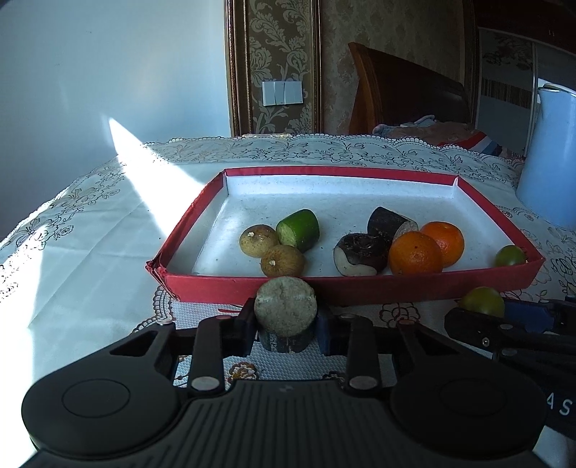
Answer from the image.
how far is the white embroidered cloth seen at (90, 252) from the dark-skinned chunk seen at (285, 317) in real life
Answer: 23.5 centimeters.
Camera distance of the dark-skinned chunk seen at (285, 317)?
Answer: 12.5 centimeters.
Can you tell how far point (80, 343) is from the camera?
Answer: 14.1 centimeters.
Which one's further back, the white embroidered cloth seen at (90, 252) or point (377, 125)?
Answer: Point (377, 125).
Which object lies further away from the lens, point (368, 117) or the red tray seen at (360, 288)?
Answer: Point (368, 117).
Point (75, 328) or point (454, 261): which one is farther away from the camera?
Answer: Point (454, 261).
